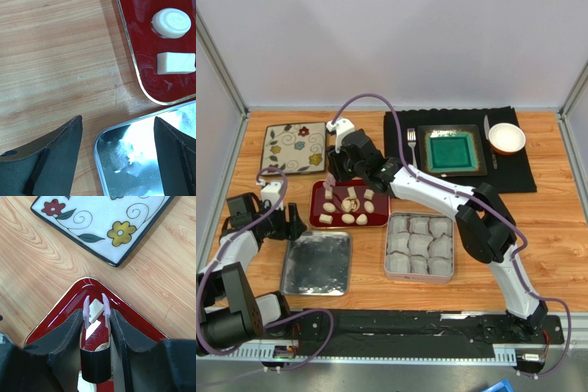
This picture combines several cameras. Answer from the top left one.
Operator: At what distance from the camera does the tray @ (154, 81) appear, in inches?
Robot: The tray @ (154, 81) is at a depth of 7.1 in.
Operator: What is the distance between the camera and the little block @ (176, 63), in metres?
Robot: The little block @ (176, 63) is at a depth of 0.170 m.
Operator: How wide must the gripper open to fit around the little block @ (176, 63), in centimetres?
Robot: For the little block @ (176, 63), the width is 2.0 cm.
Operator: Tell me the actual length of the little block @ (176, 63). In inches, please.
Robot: Physically, the little block @ (176, 63) is about 1.5 in in length.
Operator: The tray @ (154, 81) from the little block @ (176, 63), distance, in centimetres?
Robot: The actual distance between the tray @ (154, 81) and the little block @ (176, 63) is close to 2.7 cm.
